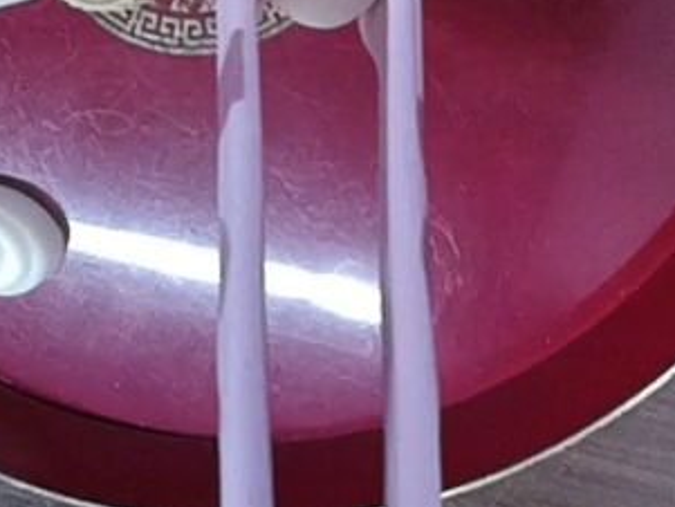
The point at (59,413) lies at roughly 0.20 m from the camera.
The distance between the lens and the point at (660,194) is 0.18 m.
Comparing the point at (202,263) and the point at (173,1), the smaller distance from the camera belongs to the point at (173,1).
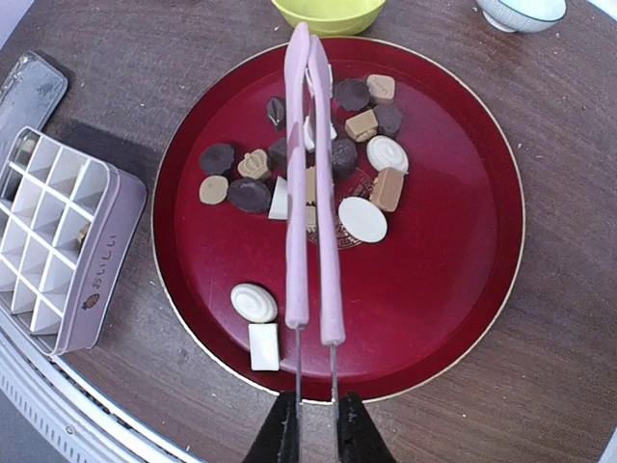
The point at (89,28) lies at roughly 0.33 m from the camera.
The distance between the lens and the point at (204,407) is 0.25 m.
Comparing the point at (125,106) and the point at (392,382), the smaller distance from the camera belongs to the point at (392,382).
